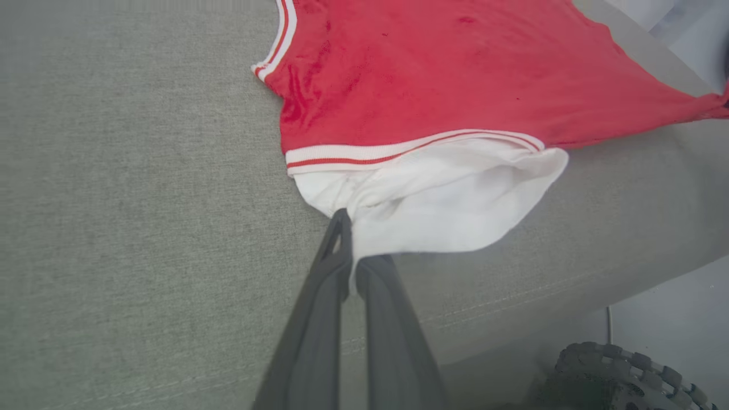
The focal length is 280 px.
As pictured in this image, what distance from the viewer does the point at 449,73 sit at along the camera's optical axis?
0.254 m

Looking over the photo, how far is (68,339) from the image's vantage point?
0.413ft

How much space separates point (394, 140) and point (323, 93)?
6.4 cm

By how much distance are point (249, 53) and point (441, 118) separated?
6.34 inches

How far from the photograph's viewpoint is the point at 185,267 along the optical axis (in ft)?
0.494

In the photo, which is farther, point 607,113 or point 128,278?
point 607,113

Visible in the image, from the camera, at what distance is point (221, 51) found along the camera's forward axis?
0.703 feet

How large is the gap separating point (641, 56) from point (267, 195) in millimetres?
535

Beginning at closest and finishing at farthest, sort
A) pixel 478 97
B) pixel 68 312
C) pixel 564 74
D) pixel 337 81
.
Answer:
pixel 68 312 → pixel 337 81 → pixel 478 97 → pixel 564 74

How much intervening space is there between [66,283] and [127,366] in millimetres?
55

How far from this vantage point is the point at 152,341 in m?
0.133

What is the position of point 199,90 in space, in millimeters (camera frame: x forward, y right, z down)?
(194, -117, -75)

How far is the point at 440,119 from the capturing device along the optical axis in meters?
0.221

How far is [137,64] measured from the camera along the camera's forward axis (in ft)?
0.638

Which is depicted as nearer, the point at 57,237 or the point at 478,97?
the point at 57,237

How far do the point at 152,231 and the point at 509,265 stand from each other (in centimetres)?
22.9

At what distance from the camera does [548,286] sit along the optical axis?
0.654 ft

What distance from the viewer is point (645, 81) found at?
12.43 inches

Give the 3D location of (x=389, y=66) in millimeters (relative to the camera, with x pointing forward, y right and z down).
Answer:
(238, 21, -112)

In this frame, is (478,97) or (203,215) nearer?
(203,215)

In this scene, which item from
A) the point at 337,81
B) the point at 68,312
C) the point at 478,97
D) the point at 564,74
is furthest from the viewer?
the point at 564,74

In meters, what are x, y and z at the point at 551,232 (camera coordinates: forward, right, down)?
(0.214, 0.145, 0.028)

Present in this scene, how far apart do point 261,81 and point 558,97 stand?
0.908 ft
